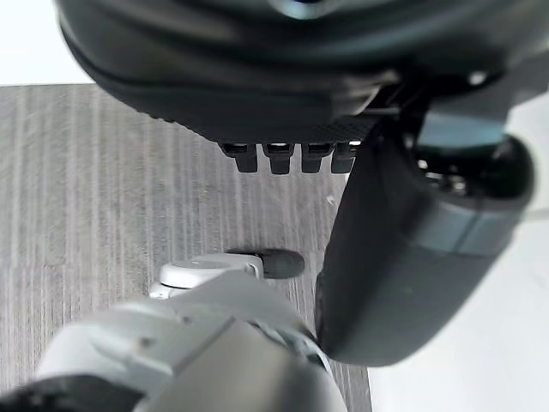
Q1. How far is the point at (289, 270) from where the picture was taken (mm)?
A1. Maybe 611 millimetres.

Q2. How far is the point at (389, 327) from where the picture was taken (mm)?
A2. Maybe 64 millimetres.

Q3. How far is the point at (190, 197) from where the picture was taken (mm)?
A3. Maybe 609 millimetres.

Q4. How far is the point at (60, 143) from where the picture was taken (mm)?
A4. Maybe 583 millimetres.

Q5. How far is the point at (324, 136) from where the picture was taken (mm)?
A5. Maybe 71 millimetres.

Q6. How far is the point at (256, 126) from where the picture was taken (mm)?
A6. Maybe 68 millimetres.

